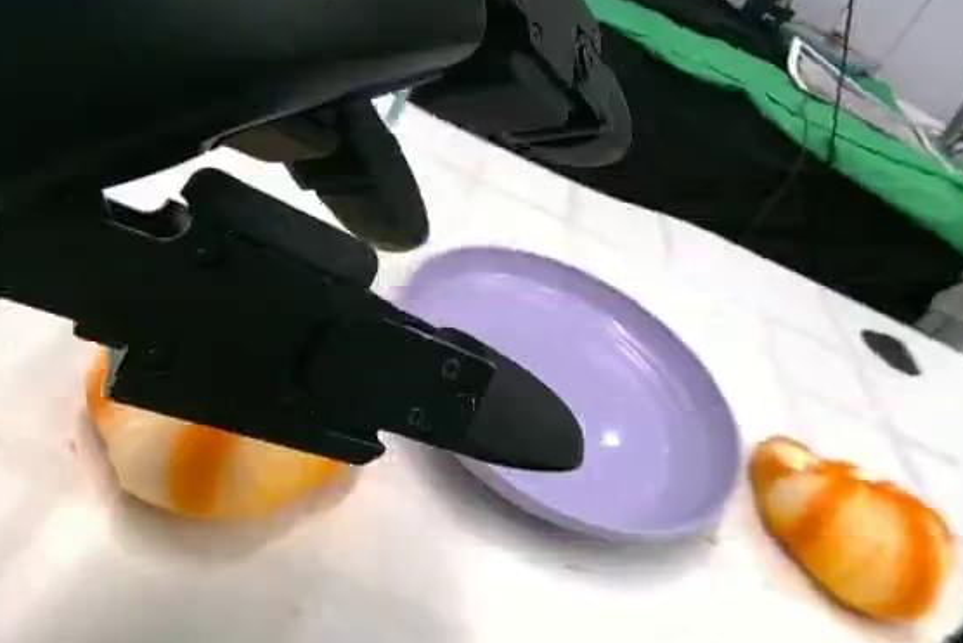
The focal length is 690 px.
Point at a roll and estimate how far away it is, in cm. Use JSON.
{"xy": [196, 458], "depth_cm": 22.2}
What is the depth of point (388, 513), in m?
0.274
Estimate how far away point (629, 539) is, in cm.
28.5
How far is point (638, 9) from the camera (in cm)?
100.3
